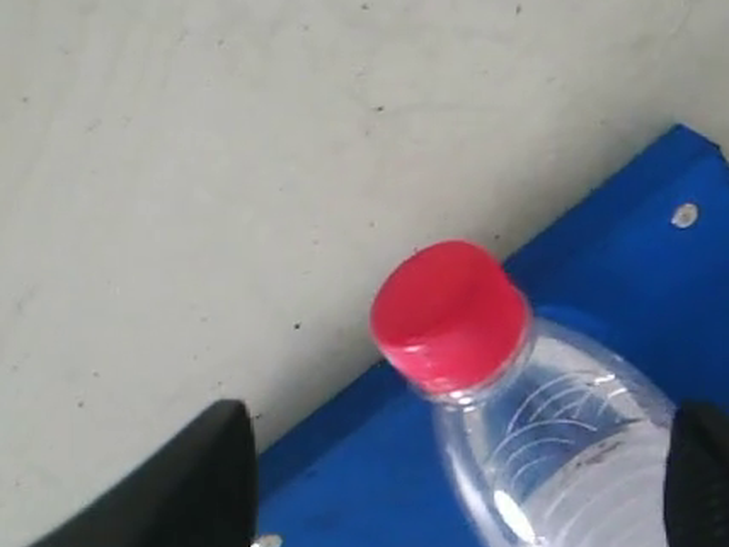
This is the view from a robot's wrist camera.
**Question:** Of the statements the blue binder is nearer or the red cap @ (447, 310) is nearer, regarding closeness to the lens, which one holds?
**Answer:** The red cap is nearer.

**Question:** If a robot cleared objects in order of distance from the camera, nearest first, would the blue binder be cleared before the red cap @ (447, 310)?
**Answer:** No.

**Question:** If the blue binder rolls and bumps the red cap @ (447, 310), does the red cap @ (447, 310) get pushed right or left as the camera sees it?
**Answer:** Left.

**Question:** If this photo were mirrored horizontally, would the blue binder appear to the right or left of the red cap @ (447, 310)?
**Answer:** Left.

